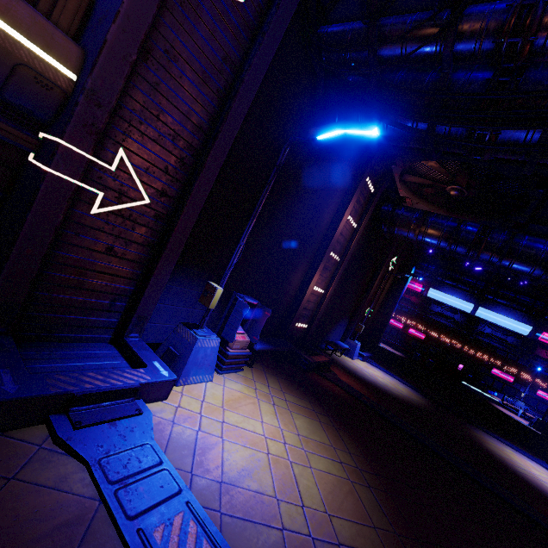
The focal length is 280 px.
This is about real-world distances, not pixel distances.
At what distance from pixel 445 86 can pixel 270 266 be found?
619 cm

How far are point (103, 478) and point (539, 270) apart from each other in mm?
15214

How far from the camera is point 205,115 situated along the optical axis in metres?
5.30

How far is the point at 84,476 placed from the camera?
122 inches

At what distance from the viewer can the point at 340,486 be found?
498 centimetres

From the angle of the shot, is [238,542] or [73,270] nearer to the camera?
[238,542]

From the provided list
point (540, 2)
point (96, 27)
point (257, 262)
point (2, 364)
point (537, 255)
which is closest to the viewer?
point (2, 364)

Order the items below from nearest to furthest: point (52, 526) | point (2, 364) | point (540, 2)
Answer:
point (52, 526) < point (2, 364) < point (540, 2)

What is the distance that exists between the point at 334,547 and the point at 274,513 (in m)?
0.91

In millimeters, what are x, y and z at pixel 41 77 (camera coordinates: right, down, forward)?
(-3040, -2577, 3610)

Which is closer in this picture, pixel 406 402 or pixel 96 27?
pixel 96 27

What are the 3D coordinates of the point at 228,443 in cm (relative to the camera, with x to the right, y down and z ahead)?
(-77, 289, 470)

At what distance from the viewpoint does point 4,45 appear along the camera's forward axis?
328 cm

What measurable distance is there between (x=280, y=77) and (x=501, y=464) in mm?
15098

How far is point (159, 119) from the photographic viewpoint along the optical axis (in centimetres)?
472

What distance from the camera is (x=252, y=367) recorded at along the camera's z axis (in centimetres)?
829

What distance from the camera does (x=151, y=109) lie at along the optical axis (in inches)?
180

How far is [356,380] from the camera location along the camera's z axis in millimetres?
12429

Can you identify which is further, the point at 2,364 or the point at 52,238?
the point at 52,238

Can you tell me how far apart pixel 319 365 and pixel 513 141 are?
877cm

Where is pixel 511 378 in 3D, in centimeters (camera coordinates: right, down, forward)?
(3252, 1435, 3778)

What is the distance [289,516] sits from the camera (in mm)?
3865

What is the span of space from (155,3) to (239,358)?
23.0 feet
